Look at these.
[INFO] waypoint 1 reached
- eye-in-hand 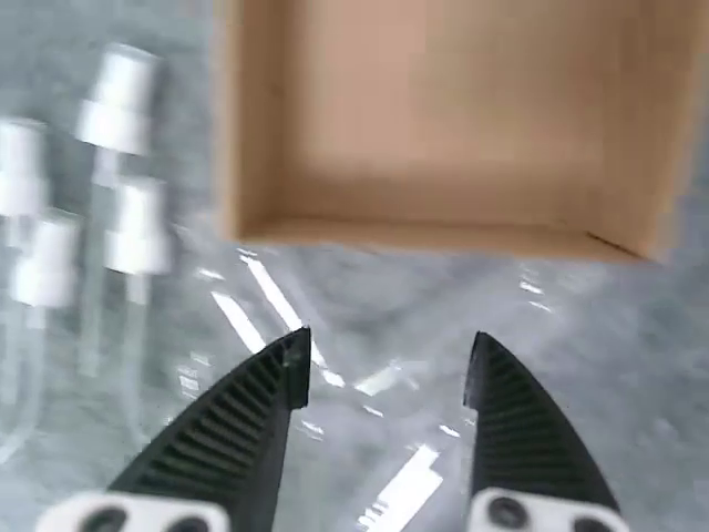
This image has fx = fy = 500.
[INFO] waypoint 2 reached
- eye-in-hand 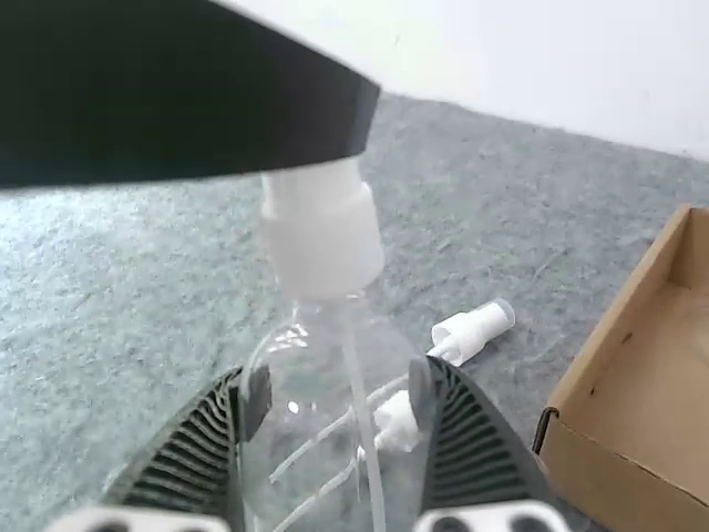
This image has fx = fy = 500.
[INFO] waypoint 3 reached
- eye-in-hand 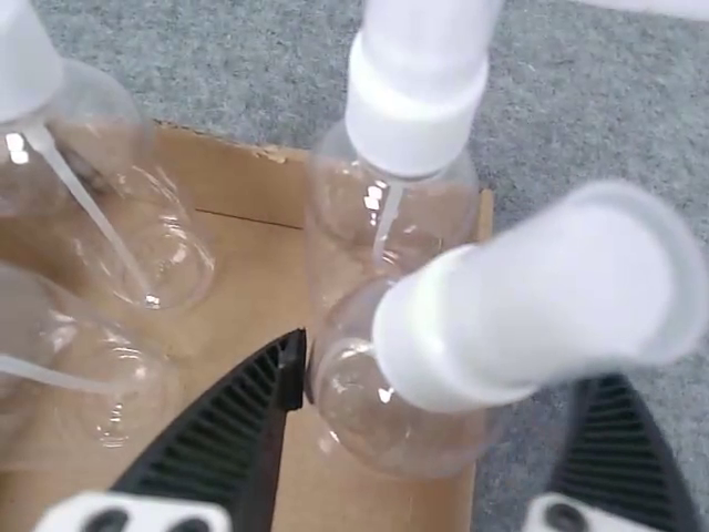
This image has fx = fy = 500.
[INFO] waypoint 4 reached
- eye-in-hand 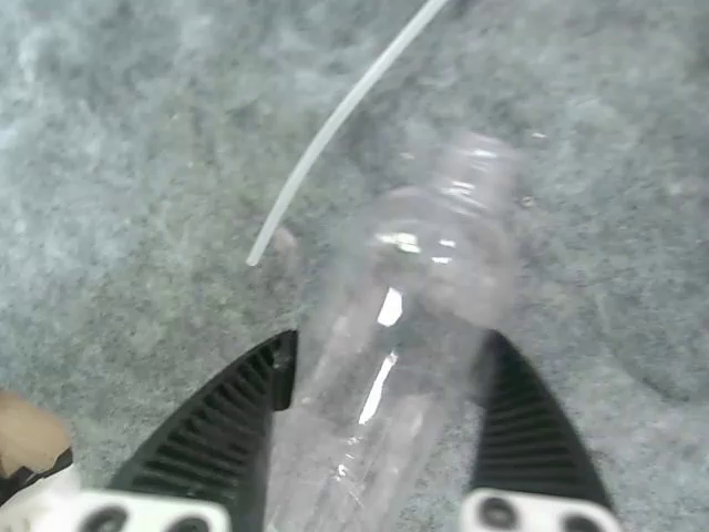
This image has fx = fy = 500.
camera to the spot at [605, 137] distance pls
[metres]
Looks like 0.129 m.
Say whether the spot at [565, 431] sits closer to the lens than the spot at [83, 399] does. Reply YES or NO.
YES
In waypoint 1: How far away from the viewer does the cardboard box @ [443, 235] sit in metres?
0.215 m.
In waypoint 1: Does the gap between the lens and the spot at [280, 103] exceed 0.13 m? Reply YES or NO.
YES
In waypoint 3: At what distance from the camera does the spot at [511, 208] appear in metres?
About 0.290 m from the camera.
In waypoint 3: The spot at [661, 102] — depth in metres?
It's 0.326 m away.
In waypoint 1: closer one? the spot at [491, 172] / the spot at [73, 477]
The spot at [491, 172] sits closer.
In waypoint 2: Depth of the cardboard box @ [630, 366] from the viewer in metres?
0.254 m, roughly.
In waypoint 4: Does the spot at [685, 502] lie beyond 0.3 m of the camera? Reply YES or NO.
NO
